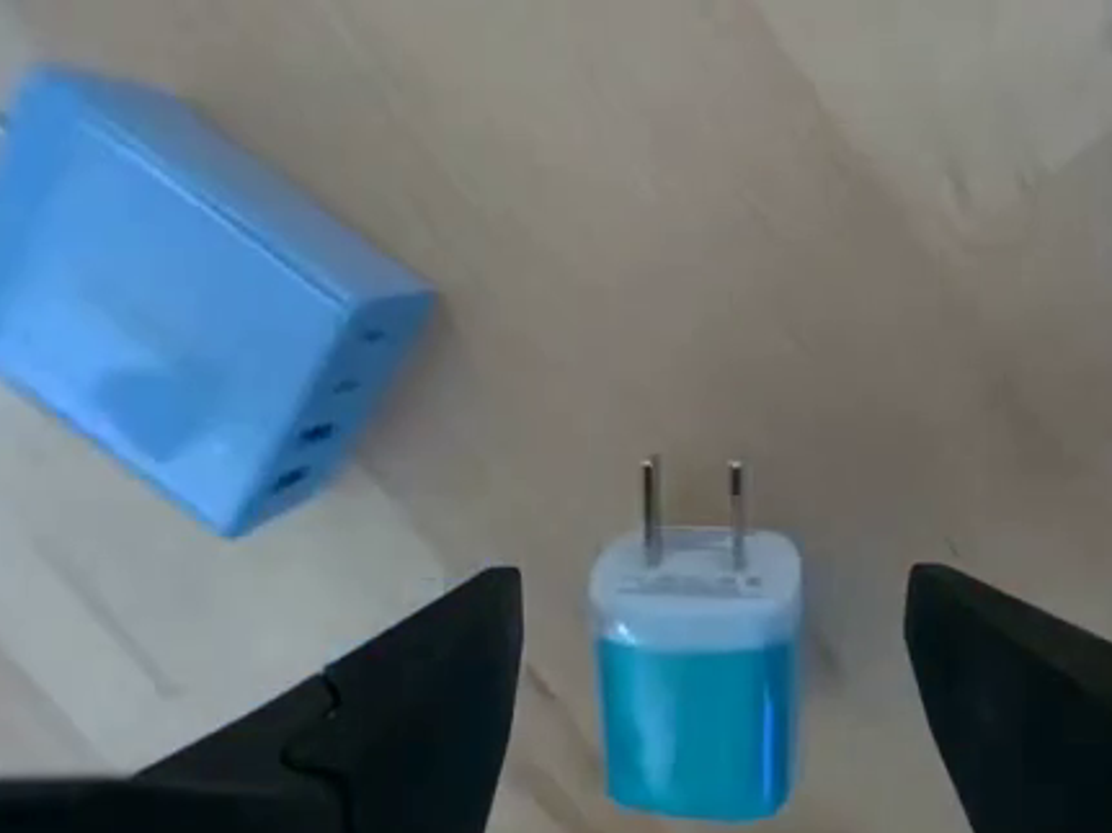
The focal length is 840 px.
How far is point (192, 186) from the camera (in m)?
0.113
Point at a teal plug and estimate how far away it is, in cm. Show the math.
Location: (697, 676)
Edges: (594, 634), (797, 645)
Size in pixels = sqrt((797 - 594)**2 + (645 - 634)**2) = 203 px
True size ~ 2.8 cm
Distance from the camera = focal length * true size / size in pixels = 840 * 2.8 / 203 = 11.6 cm
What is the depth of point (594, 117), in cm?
12.5
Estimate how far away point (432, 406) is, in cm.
14.2
